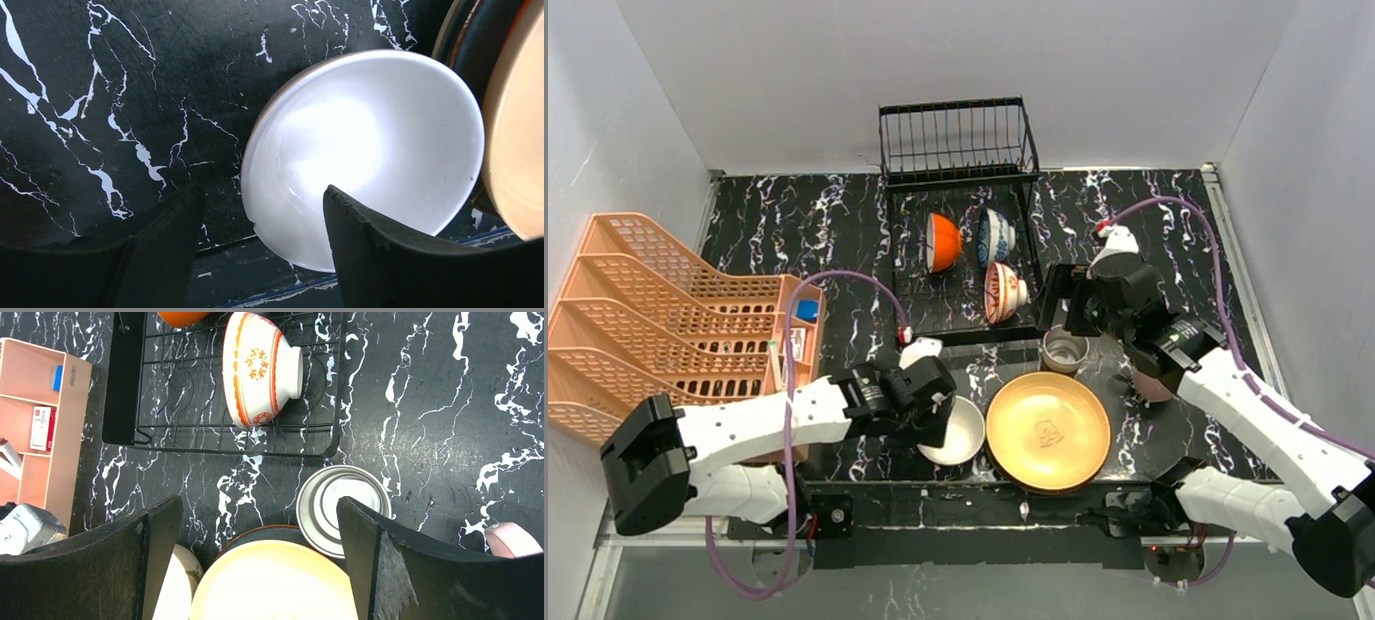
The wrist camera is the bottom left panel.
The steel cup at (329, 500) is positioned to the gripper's right.
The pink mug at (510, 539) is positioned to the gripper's right.
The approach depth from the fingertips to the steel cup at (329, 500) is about 58 millimetres.
